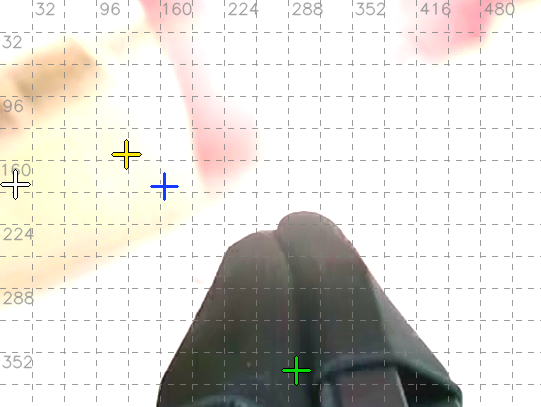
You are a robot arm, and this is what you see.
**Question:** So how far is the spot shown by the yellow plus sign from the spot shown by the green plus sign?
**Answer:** 30 mm

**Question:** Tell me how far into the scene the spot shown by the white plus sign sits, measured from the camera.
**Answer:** 60 mm

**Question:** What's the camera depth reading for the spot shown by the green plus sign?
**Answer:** 62 mm

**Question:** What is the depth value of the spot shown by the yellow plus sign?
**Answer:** 67 mm

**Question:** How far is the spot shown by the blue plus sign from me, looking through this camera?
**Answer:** 80 mm

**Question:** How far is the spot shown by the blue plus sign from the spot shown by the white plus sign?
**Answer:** 23 mm

